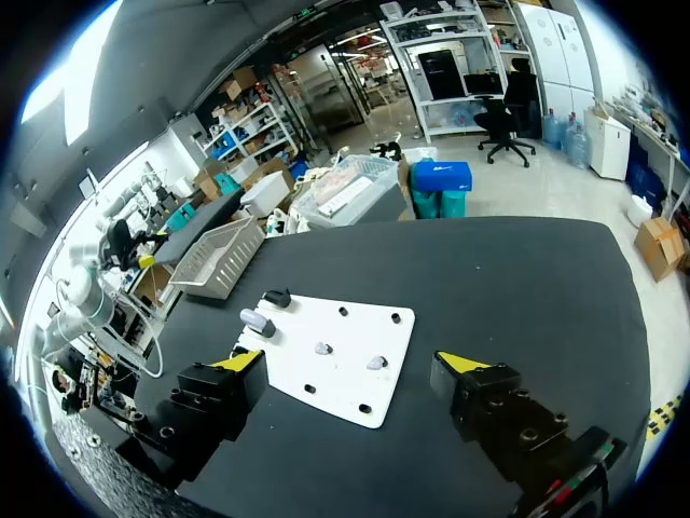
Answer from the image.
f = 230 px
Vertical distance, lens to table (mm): 263
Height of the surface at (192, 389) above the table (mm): 219
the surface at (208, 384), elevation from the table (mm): 219
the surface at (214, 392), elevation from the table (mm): 216
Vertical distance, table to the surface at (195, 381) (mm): 221
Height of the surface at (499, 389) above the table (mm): 176
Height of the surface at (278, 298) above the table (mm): 34
